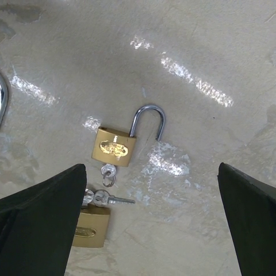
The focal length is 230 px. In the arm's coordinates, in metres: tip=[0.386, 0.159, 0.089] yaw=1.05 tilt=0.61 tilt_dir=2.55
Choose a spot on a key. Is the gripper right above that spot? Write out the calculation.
Key: at (107, 171)
Where the gripper would land: (148, 138)
Error right in the image ≈ -0.042 m
Error up in the image ≈ -0.033 m
Image right, in the arm's axes = (cos(yaw), sin(yaw)) = (cos(1.05), sin(1.05)) = (0.498, 0.867)
Image up, in the arm's axes = (-sin(yaw), cos(yaw)) = (-0.867, 0.498)
Move = error right * image right + error up * image up = -0.042 * (0.498, 0.867) + (-0.033) * (-0.867, 0.498) = (0.008, -0.053) m
Goal = tip + move = (0.386, 0.159) + (0.008, -0.053) = (0.394, 0.106) m
Distance to move = sqrt(0.008^2 + (-0.053)^2) = 0.054 m
Lined up (within 0.02 m)? 0.054 >= 0.02, so no
